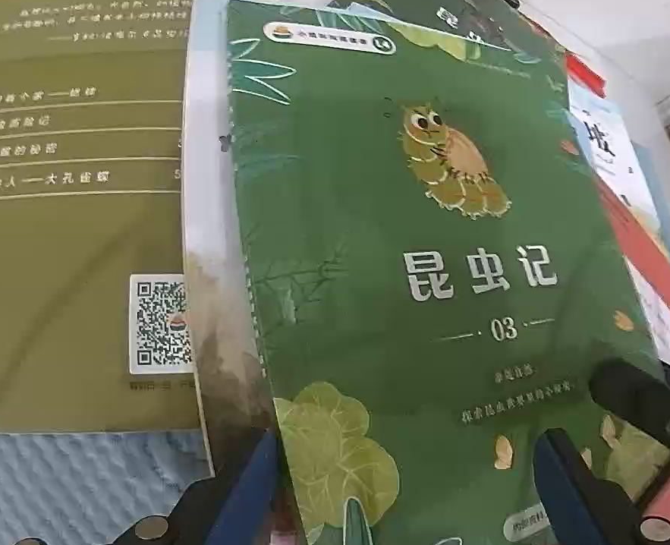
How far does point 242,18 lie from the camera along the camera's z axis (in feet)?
0.536

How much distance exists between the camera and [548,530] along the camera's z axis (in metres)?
0.129

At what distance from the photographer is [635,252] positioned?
22.2 centimetres

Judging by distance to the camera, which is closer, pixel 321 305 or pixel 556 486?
pixel 556 486

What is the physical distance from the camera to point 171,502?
119mm

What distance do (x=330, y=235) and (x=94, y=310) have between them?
0.243 feet

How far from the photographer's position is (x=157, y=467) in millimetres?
122

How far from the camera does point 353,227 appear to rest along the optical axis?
5.74 inches

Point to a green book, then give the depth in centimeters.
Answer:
[448,234], 15.8 centimeters

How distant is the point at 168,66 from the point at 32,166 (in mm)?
63

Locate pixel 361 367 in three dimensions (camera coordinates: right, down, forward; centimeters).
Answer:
(0.7, 2.7, 13.0)

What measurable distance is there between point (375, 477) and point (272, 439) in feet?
0.106

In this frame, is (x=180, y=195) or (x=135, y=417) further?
(x=180, y=195)

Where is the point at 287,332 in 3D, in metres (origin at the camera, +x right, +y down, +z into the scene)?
(-0.013, 0.016, 0.127)

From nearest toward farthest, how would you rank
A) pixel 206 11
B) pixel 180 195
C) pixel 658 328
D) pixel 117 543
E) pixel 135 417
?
1. pixel 117 543
2. pixel 135 417
3. pixel 180 195
4. pixel 206 11
5. pixel 658 328

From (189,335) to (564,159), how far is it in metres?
0.178

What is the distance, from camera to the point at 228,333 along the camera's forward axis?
12.5 cm

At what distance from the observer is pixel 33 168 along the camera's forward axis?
13.0 cm

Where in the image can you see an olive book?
[30, 188]
